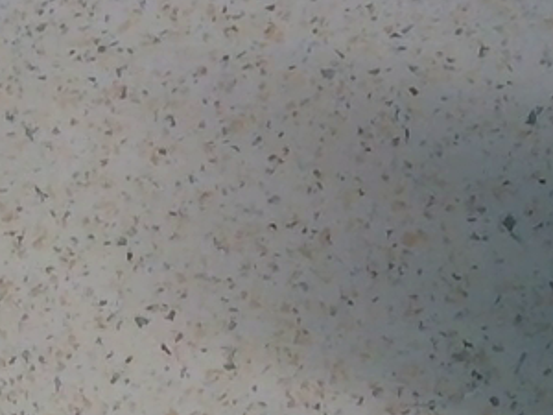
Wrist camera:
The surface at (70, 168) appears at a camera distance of 0.24 meters.
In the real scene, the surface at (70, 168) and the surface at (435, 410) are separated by 0.14 meters, point to point.
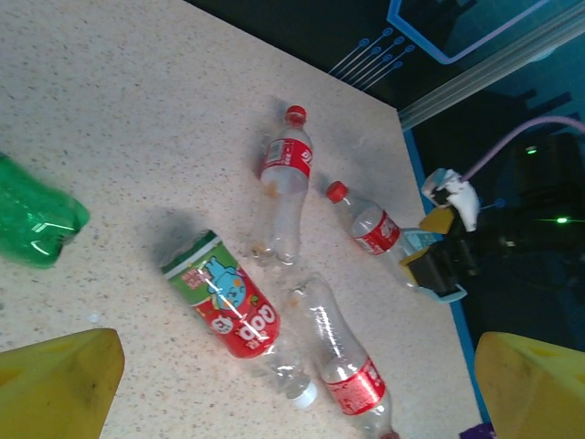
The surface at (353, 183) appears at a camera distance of 0.62 meters.
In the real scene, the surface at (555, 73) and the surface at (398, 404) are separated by 0.66 meters, point to point.
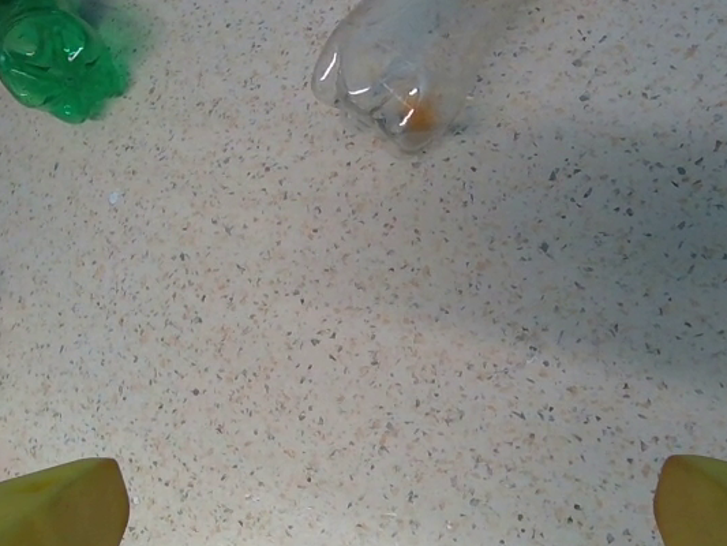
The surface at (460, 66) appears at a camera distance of 0.25 meters.
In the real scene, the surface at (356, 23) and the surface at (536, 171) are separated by 0.10 meters, point to point.
